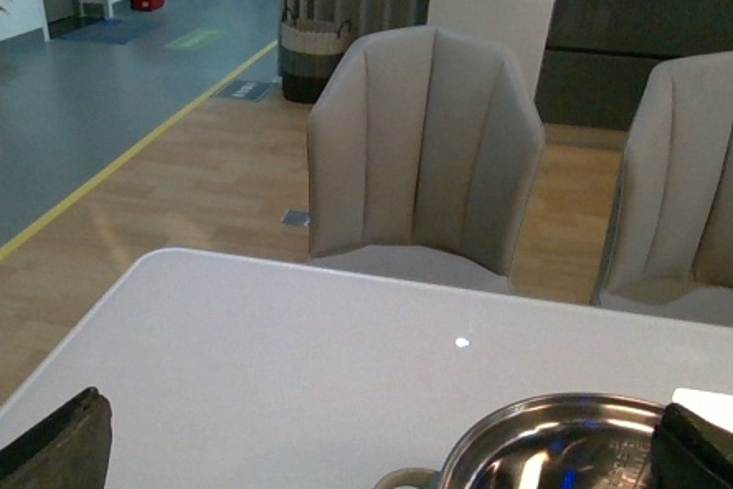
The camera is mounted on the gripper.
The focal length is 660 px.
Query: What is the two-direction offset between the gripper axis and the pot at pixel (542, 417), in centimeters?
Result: 13.4 cm right, then 21.7 cm down
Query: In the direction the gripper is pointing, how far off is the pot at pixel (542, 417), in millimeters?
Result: 241 mm
